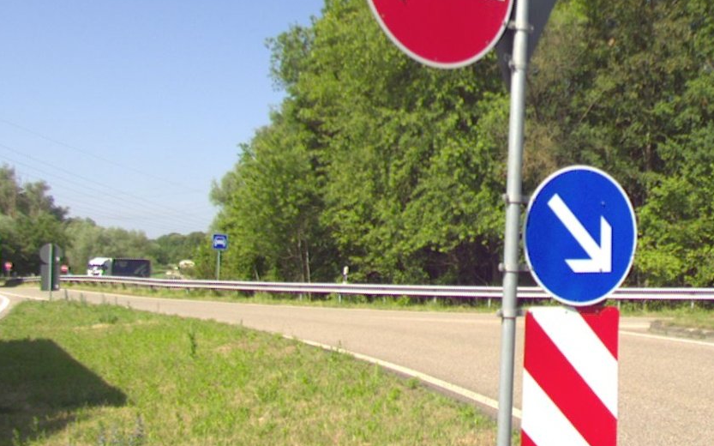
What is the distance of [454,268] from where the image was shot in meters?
35.9

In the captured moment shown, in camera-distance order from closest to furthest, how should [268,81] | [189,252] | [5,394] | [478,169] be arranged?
[5,394]
[478,169]
[189,252]
[268,81]

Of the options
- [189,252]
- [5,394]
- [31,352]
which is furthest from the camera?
[189,252]

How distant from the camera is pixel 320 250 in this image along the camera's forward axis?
4191 centimetres

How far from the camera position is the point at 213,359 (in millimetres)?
11699

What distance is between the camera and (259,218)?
40114 mm

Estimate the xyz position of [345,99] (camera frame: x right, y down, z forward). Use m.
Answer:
(-0.39, -5.67, 41.35)

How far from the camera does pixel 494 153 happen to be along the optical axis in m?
31.8

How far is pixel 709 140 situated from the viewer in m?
30.4

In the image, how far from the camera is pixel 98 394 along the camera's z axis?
327 inches

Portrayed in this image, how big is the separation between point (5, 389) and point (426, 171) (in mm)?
23944

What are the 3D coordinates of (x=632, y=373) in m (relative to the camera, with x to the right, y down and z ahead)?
(3.30, 1.76, 9.89)

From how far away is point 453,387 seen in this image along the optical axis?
9118 millimetres

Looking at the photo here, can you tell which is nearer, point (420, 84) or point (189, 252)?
point (420, 84)

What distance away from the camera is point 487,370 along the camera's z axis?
10.5 metres

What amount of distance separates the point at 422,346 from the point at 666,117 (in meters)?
24.9

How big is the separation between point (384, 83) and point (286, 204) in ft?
31.7

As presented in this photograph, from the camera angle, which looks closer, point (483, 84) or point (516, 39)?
point (516, 39)

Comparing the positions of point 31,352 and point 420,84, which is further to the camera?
point 420,84

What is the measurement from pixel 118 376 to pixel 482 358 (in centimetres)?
478

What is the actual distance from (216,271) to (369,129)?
57.5ft

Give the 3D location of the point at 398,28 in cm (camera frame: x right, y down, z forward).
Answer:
(15, -65, 298)

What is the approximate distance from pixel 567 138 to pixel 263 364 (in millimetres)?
24832
